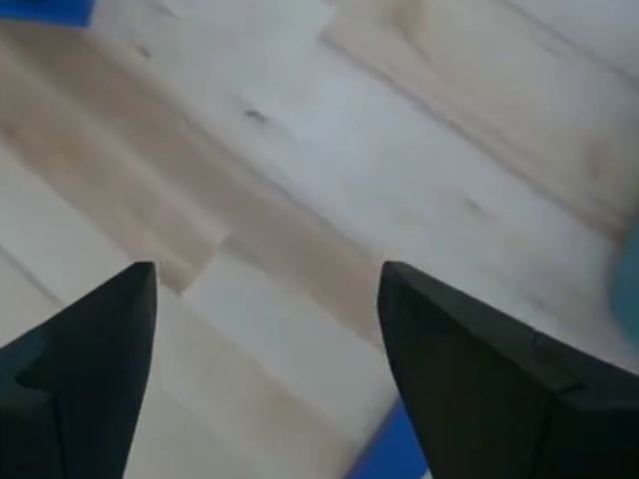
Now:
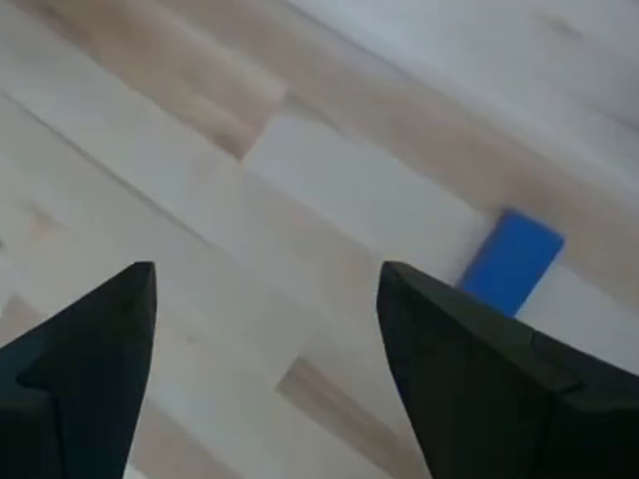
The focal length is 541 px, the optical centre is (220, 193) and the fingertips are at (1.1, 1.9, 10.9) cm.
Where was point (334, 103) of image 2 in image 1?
[271, 251]
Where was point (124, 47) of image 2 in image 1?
[77, 175]
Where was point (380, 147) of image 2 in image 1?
[311, 297]
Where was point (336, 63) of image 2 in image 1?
[275, 214]
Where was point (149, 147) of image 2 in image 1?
[91, 273]
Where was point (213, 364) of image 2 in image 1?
out of view
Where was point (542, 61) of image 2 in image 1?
[457, 235]
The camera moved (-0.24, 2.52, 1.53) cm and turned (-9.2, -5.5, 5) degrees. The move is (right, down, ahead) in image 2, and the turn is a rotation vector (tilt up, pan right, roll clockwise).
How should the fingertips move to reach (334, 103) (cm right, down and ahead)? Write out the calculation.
Match in image 1: (271, 251)
Lens distortion: small
Without the rotation = (271, 251) rotated by (9.2, 5.5, -5) degrees = (325, 157)
Disparity in y = 157 - 103 = 54 px
Pixels from centre = 157 - 193 = -36 px
Depth = (focal length * move down - pixels from centre * move ahead) / disparity = (541 * 2.52 - (-36) * 1.53) / 54 = (1363.32 - (-55.08)) / 54 = 1418.4 / 54 = 26.3 cm
Right of the camera = (x - centre x) * depth / focal length = (334 - 220) * 26.3 / 541 = 5.5 cm
Down from the camera = (y - centre y) * depth / focal length = (103 - 193) * 26.3 / 541 = -4.4 cm
From the fingertips = (right, down, depth) - fingertips = (5.5, -4.4, 26.3) - (1.1, 1.9, 10.9) = (4.4, -6.3, 15.4) cm
Is that point where the fingertips would close? no
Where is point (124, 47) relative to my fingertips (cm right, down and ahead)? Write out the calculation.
Match in image 1: (77, 175)
Lens distortion: small
Without the rotation = (77, 175) rotated by (9.2, 5.5, -5) degrees = (125, 99)
Disparity in y = 99 - 47 = 52 px
Pixels from centre = 99 - 193 = -94 px
Depth = (focal length * move down - pixels from centre * move ahead) / disparity = (541 * 2.52 - (-94) * 1.53) / 52 = (1363.32 - (-143.82)) / 52 = 1507.14 / 52 = 29.0 cm
Right of the camera = (x - centre x) * depth / focal length = (124 - 220) * 29.0 / 541 = -5.1 cm
Down from the camera = (y - centre y) * depth / focal length = (47 - 193) * 29.0 / 541 = -7.8 cm
From the fingertips = (right, down, depth) - fingertips = (-5.1, -7.8, 29.0) - (1.1, 1.9, 10.9) = (-6.2, -9.7, 18.1) cm
Is that point where the fingertips would close? no
